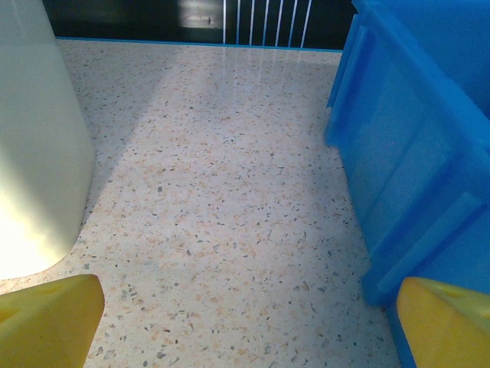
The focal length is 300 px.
The point at (197, 253) and the white box at (35, 138): distance (centimetres)? A rough figure will do. Say it as you would aloud.
Eleven centimetres.
The point at (49, 122) and the point at (309, 121): distance (centimetres)? A rough figure will do. Say it as you would aloud.
Twenty-one centimetres.
The point at (449, 255) and the point at (420, 108): distance (centimetres)? A rough figure will do. Say it as you would aloud.
Six centimetres.
The point at (382, 308) and the point at (245, 284): distance (centimetres)? A rough figure will do. Say it as you would aloud.
Eight centimetres.
please estimate depth for the point at (309, 121)
(Unit: centimetres) A rough figure will do. Say it as you would aloud.
Twenty-nine centimetres.
Could you check which is nearer to the camera, the white box at (35, 138) or the point at (449, 255)?
The point at (449, 255).
From where this photo was taken, how far away is the point at (420, 108) (centimetres)? A rough figure will do. Say it as you would aloud.
Thirteen centimetres.
